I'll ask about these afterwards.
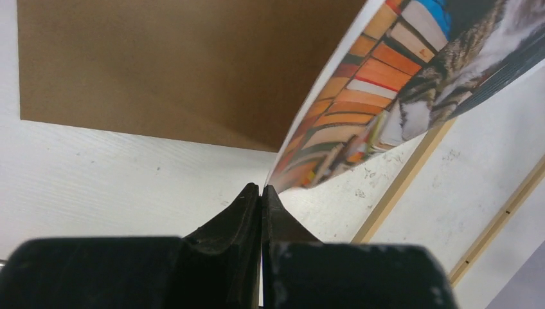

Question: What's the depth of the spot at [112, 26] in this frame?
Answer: Approximately 0.228 m

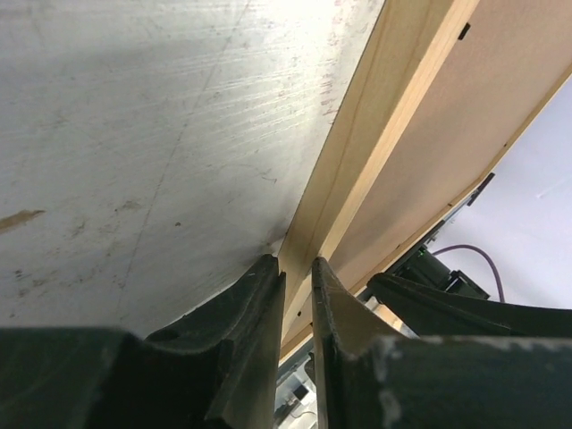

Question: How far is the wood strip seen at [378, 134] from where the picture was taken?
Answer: Approximately 0.106 m

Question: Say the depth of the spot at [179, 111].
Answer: Approximately 0.070 m

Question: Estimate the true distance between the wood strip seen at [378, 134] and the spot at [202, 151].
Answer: Approximately 0.050 m

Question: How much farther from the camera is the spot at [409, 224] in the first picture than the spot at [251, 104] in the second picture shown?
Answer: 0.391 m

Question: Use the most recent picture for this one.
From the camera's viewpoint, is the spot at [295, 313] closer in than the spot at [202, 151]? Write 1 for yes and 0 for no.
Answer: 0

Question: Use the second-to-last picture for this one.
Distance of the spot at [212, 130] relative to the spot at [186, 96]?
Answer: Approximately 0.043 m

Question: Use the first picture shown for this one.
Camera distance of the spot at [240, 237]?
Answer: Approximately 0.080 m

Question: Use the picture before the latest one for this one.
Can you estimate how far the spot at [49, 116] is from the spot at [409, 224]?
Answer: Approximately 0.511 m

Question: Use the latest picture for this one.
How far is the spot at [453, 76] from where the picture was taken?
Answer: Approximately 0.151 m

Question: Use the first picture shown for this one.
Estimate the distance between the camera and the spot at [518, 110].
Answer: Approximately 0.458 m

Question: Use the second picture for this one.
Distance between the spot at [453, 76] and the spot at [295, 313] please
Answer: Approximately 0.126 m

